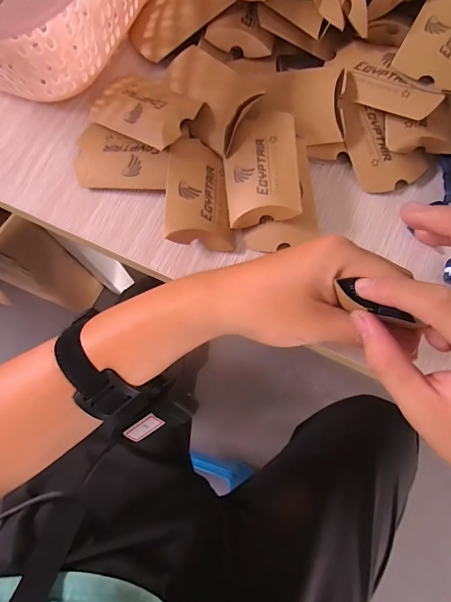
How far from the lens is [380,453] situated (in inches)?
17.99

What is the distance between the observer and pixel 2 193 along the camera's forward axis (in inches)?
12.08

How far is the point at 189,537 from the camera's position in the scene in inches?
16.47

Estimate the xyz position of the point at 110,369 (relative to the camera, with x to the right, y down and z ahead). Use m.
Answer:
(-0.078, 0.046, 0.259)

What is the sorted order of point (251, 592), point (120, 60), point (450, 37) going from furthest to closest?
point (251, 592), point (120, 60), point (450, 37)

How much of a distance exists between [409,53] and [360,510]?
44.6 centimetres

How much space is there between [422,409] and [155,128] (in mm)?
255

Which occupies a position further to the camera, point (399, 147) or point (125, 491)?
point (125, 491)

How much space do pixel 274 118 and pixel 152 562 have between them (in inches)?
17.28

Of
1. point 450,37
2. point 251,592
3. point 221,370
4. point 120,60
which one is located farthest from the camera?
point 221,370

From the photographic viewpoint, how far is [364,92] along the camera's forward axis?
299mm

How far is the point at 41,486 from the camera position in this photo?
0.409m

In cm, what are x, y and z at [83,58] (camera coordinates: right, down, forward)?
(-10.7, -18.3, 29.0)

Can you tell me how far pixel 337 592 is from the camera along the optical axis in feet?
1.319

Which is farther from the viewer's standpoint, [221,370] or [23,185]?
[221,370]

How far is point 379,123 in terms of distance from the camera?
306 millimetres

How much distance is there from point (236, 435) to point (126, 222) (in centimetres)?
78.4

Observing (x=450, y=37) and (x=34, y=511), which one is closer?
(x=450, y=37)

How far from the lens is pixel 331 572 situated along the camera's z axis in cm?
40.8

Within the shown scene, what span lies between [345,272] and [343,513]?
13.28 inches

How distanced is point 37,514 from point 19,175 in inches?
13.19

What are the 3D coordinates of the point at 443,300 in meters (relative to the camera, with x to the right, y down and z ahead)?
(0.098, 0.000, 0.173)

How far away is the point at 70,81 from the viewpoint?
29.8 centimetres
